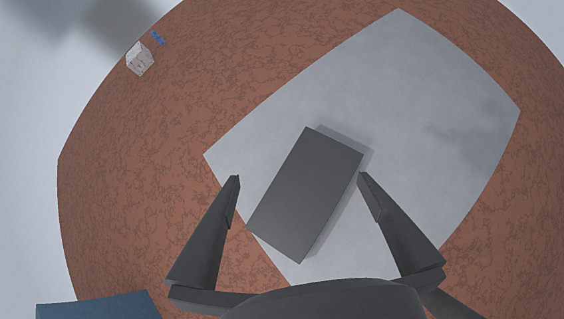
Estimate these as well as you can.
Input: what is distance of the spot at pixel (303, 212) to the camera
Tell me briefly.
Output: 37.9 cm.
Input: what is distance of the box @ (304, 194) to the camera
Tell me briefly.
Output: 38.8 cm.
Input: what is distance of the spot at pixel (465, 90) to the camera
Tell me briefly.
Output: 38.7 cm.
Input: what is distance of the spot at pixel (424, 108) to the camera
Tell me briefly.
Output: 41.2 cm.
Input: what is distance of the spot at pixel (437, 149) to the camera
Tell me briefly.
Output: 38.0 cm.
Input: what is distance of the spot at pixel (300, 40) to the camera
Tell me briefly.
Output: 172.8 cm.
